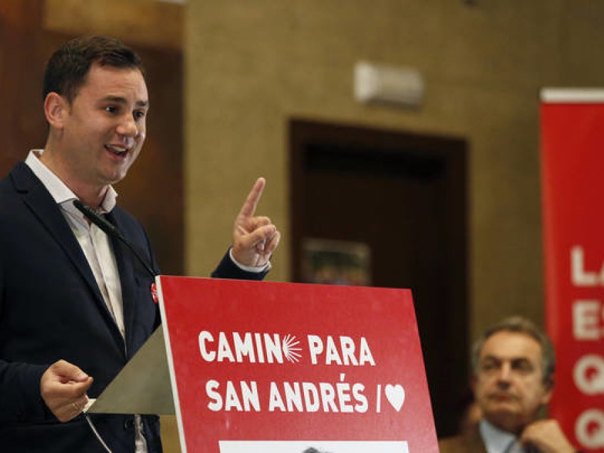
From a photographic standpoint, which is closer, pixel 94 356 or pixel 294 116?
pixel 94 356

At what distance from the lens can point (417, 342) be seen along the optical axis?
4.19 m

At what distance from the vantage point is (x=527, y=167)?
11.9m

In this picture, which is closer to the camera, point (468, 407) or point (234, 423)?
point (234, 423)

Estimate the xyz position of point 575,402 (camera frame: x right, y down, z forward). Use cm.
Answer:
(102, 66, 936)

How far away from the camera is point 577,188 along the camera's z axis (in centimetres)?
970

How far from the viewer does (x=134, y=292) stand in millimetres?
4237

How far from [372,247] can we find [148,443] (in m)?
7.49

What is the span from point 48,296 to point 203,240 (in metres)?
6.19

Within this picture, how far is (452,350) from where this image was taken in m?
11.5

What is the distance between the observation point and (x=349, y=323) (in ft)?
13.2

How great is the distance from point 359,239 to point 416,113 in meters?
0.64

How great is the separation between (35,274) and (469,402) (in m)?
6.45

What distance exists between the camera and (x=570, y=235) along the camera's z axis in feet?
31.6

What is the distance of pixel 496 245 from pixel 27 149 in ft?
10.7

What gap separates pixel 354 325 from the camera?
13.3 feet

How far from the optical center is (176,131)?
10.0 meters

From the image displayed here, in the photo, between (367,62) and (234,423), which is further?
(367,62)

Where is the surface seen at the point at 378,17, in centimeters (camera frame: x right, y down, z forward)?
(35, -94, 1130)

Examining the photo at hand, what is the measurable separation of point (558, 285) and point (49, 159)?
543 centimetres

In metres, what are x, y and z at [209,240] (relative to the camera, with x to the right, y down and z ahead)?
(-0.38, 0.06, 10.21)
